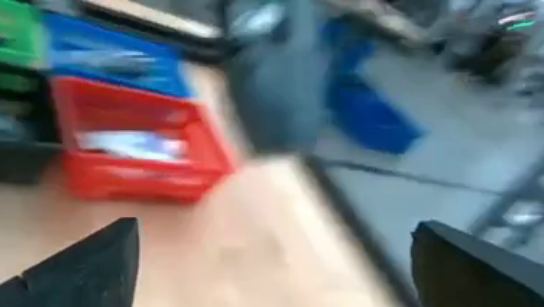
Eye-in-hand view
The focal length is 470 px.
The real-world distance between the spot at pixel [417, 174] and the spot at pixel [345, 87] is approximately 0.7 m.
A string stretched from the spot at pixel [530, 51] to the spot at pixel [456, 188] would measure 2.1 m.
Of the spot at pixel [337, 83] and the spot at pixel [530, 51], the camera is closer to the spot at pixel [337, 83].
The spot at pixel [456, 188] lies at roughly 3.2 m from the camera.
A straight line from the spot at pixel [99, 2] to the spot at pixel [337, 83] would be 2.7 m long.
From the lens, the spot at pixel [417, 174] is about 3.0 m away.
